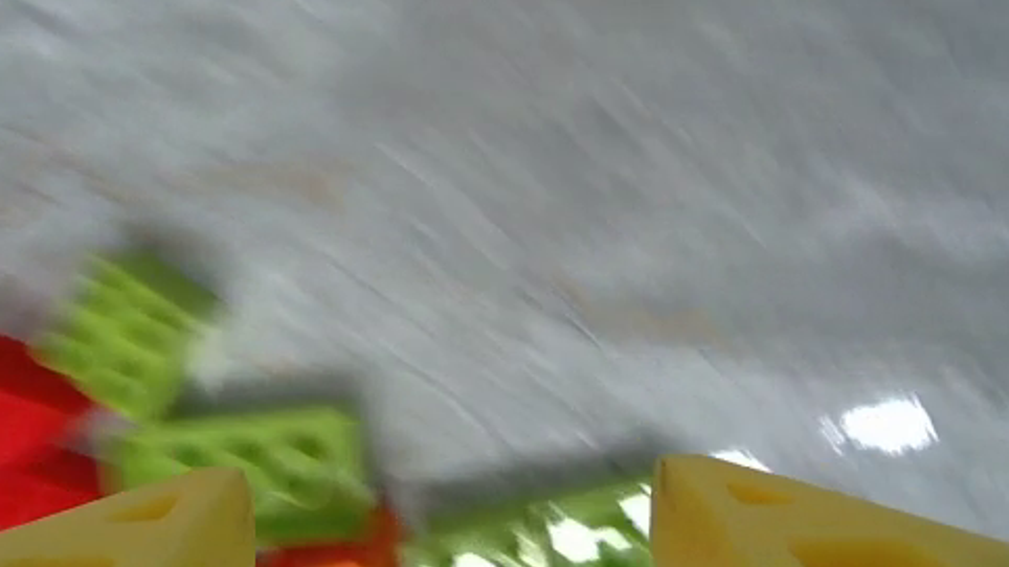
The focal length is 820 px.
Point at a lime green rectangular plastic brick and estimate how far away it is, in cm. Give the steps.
Position in the image: (126, 337)
Edge pixels: (91, 395), (172, 268)
Size in pixels = sqrt((172 - 91)**2 + (395 - 268)**2) = 151 px
Physical size ~ 3.6 cm
Depth = focal length * physical size / size in pixels = 820 * 3.6 / 151 = 19.5 cm
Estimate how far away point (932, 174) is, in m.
0.18
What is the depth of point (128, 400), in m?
0.20
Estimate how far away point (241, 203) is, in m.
0.21
